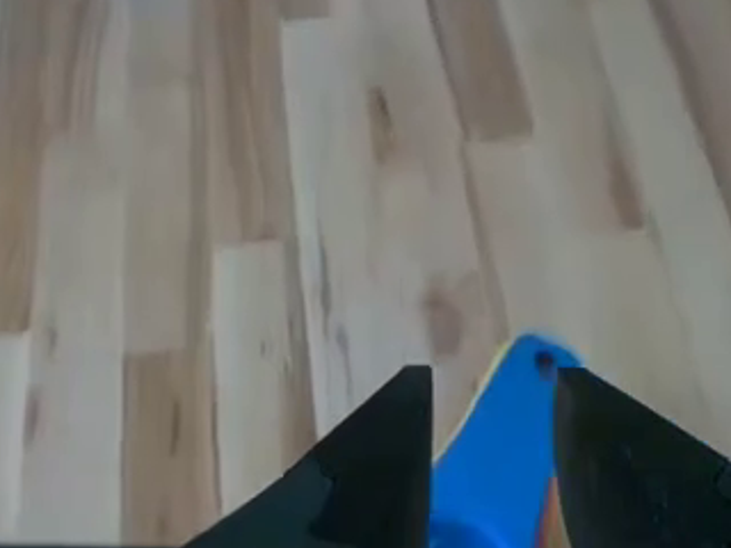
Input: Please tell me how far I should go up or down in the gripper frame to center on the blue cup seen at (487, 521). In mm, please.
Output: Down 110mm
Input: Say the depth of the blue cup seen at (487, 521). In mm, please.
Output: About 251mm
